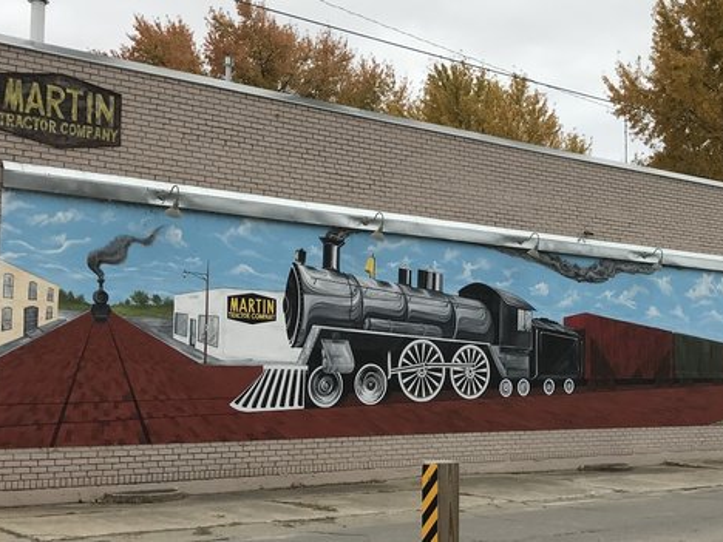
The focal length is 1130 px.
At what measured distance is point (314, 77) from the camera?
130 ft

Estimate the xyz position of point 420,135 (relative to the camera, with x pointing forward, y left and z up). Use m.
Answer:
(17.34, -0.92, 2.10)

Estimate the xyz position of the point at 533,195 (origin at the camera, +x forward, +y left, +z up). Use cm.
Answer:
(1873, -288, 126)

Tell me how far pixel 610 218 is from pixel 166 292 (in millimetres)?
8911

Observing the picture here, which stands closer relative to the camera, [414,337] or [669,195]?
[414,337]

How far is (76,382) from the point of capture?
13442 mm

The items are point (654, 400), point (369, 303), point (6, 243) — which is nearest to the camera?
point (6, 243)

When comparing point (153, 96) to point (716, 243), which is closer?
point (153, 96)

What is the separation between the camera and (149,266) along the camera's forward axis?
14199mm

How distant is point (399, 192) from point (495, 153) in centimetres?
218

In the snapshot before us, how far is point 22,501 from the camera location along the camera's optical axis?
12922 mm

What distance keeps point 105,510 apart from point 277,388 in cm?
327

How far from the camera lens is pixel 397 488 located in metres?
15.4

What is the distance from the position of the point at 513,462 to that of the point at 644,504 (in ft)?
11.8

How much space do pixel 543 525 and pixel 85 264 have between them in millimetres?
6189

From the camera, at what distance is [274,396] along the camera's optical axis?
1519 cm

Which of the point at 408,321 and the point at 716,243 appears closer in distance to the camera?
the point at 408,321

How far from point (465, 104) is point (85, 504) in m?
29.8

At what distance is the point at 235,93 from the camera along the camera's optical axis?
600 inches

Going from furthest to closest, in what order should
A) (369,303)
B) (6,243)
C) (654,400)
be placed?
(654,400), (369,303), (6,243)

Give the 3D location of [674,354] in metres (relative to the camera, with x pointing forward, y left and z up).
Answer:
(20.50, -5.73, -1.53)

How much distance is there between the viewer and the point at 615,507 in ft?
46.4

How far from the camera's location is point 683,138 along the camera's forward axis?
112 ft
